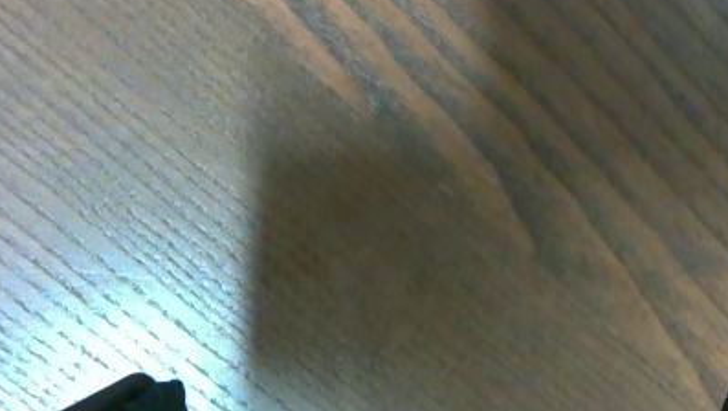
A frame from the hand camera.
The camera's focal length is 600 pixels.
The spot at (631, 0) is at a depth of 16.9 cm.
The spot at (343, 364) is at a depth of 16.4 cm.
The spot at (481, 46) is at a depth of 16.7 cm.
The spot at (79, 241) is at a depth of 16.1 cm.
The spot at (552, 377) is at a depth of 16.8 cm.
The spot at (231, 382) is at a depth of 16.3 cm.
